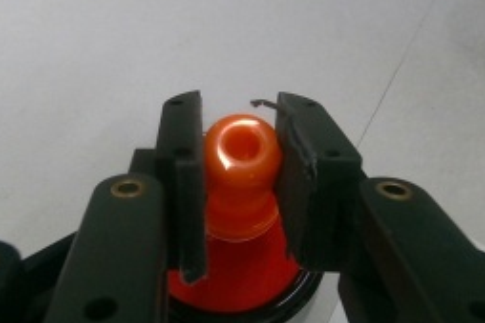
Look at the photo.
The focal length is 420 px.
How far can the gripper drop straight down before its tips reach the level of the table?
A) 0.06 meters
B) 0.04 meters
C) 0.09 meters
B) 0.04 meters
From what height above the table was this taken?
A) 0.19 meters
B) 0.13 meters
B) 0.13 meters
